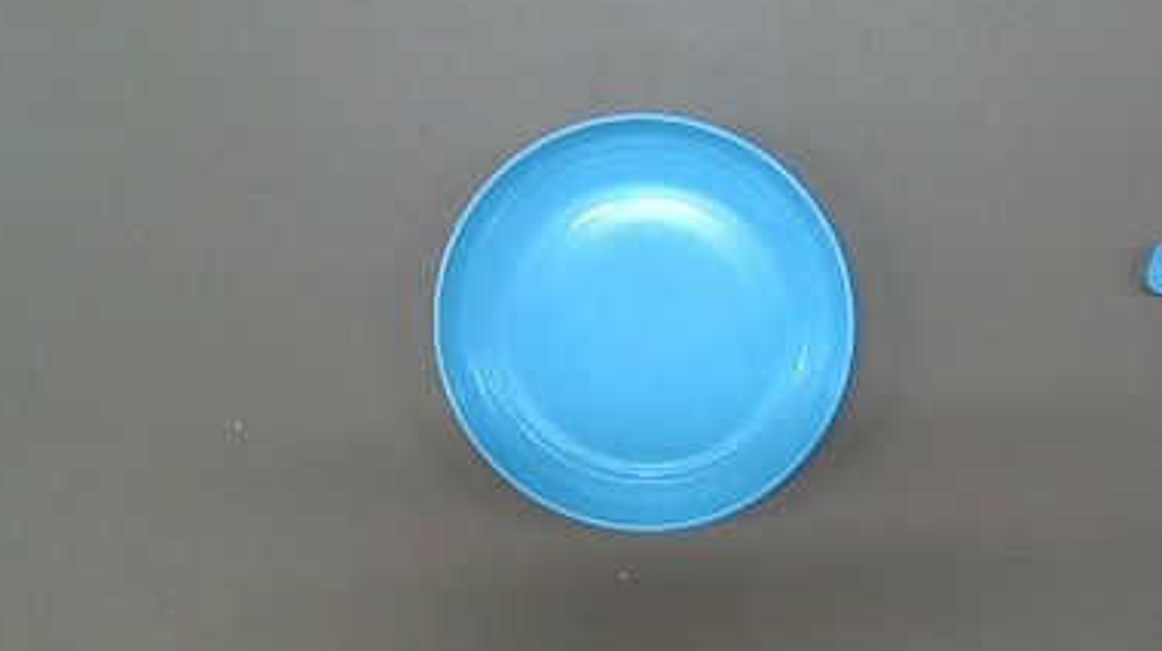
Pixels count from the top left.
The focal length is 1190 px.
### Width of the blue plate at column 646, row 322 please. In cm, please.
My estimate is 19.7 centimeters.

